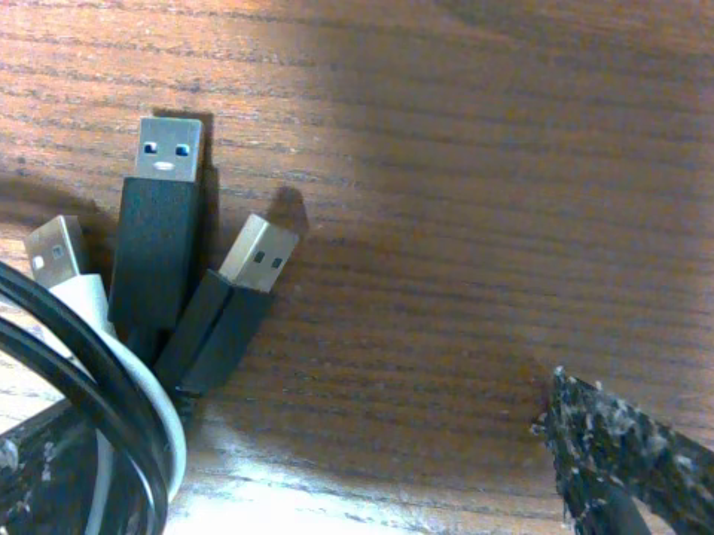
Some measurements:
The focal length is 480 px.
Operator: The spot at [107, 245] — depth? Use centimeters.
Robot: Measured from the camera, the spot at [107, 245] is 9.2 centimeters away.
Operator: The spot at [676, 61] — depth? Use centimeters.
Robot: Measured from the camera, the spot at [676, 61] is 9.8 centimeters away.
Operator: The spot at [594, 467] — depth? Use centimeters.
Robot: Measured from the camera, the spot at [594, 467] is 8.1 centimeters away.
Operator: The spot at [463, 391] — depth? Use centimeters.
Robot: Measured from the camera, the spot at [463, 391] is 9.8 centimeters away.
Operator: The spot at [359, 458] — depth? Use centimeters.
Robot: Measured from the camera, the spot at [359, 458] is 9.7 centimeters away.
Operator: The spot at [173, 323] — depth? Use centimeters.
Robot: Measured from the camera, the spot at [173, 323] is 8.6 centimeters away.
